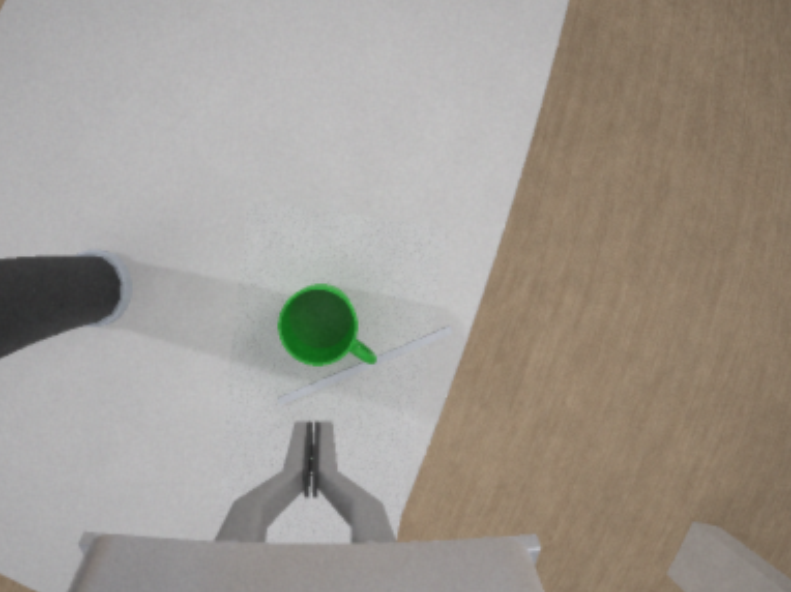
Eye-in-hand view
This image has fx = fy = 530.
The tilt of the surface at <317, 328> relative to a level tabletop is 0 deg.
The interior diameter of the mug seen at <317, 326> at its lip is 2.7 inches.
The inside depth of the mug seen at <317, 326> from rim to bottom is 3.7 inches.
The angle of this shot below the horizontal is 83 deg.
